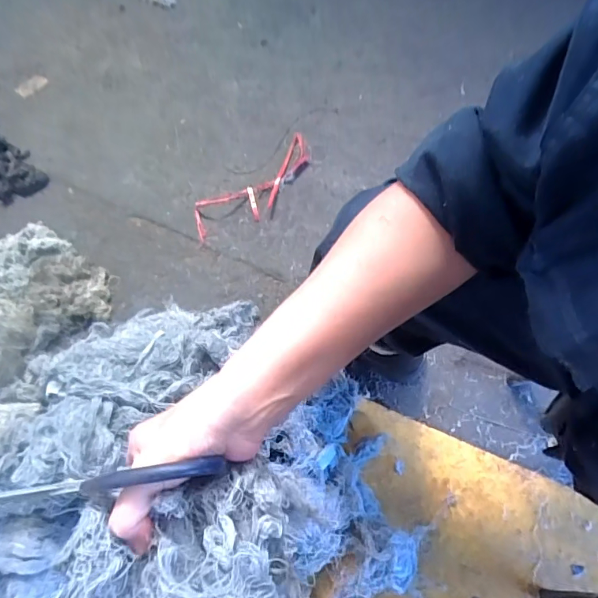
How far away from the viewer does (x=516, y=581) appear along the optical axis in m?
0.67

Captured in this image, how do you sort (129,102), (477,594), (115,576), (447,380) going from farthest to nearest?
(129,102) → (447,380) → (477,594) → (115,576)

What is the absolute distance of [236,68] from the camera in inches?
47.31

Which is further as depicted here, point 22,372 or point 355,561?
point 22,372

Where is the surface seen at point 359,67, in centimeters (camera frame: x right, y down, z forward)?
(16.0, -60.7, 117.0)

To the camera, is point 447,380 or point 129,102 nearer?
point 447,380

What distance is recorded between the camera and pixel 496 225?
0.918 ft

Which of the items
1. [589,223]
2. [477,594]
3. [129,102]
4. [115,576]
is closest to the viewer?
[589,223]

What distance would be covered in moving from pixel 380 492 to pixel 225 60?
114.6 centimetres

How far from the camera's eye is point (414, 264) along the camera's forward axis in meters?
0.30

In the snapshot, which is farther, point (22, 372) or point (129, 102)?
point (129, 102)

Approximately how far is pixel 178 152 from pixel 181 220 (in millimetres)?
209

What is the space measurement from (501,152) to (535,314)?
10.2 centimetres

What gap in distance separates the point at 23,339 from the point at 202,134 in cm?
61.6

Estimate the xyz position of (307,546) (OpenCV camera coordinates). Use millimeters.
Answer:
(12, 348, 628)

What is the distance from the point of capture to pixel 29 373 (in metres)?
0.81

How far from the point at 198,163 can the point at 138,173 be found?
0.14 metres

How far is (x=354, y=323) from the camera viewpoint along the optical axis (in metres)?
0.30

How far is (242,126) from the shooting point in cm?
111.3

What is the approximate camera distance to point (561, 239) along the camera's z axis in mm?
248

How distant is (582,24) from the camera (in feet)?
0.67

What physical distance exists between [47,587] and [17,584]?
1.56 inches

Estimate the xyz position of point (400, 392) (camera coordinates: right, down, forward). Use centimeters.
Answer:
(17.9, 16.5, 78.7)
